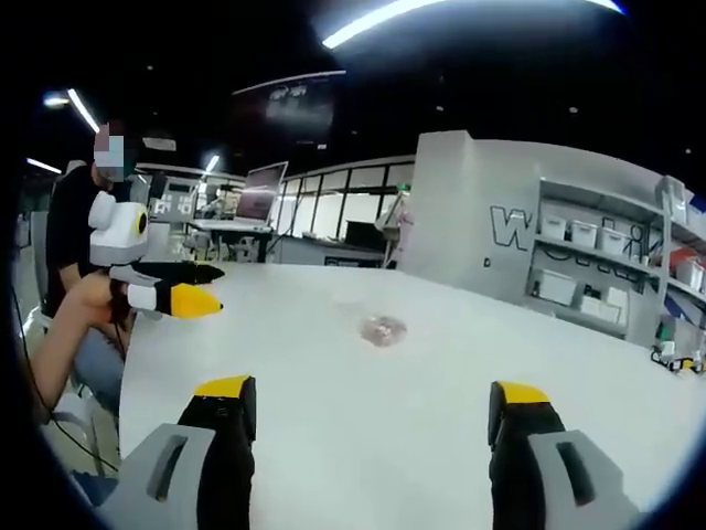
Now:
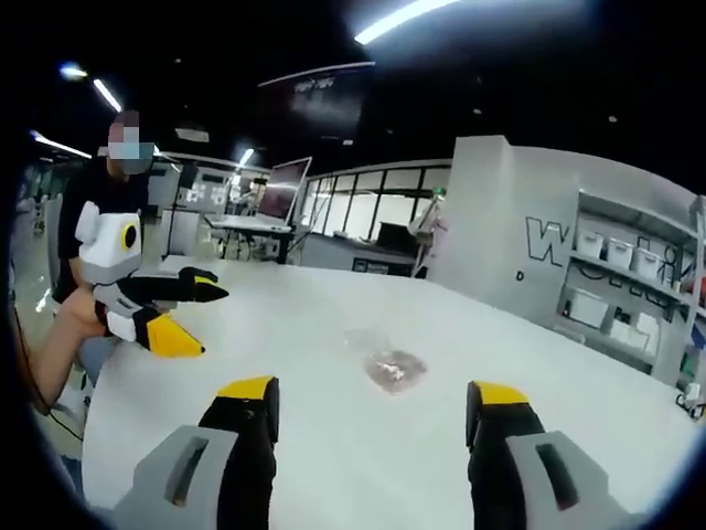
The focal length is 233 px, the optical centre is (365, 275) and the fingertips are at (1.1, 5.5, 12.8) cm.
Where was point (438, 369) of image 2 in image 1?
[422, 345]
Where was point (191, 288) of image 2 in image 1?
[192, 272]
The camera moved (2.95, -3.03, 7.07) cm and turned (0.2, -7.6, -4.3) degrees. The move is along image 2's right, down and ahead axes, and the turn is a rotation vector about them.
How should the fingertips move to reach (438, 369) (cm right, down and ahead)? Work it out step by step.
Same point in image 1: (422, 345)
Lens distortion: too large to triangulate
Depth: about 33.6 cm
Right of the camera: about 11.5 cm
Down from the camera: about 14.9 cm
Offset = (right, down, depth) - fingertips = (11.5, 14.9, 33.6) - (1.1, 5.5, 12.8) = (10.4, 9.4, 20.8) cm
Between the fingers? no
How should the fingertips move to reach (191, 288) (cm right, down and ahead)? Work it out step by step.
Same point in image 1: (192, 272)
Lens distortion: too large to triangulate
Depth: about 22.1 cm
Right of the camera: about -20.9 cm
Down from the camera: about 1.6 cm
Offset = (right, down, depth) - fingertips = (-20.9, 1.6, 22.1) - (1.1, 5.5, 12.8) = (-22.0, -3.9, 9.3) cm
Between the fingers? no
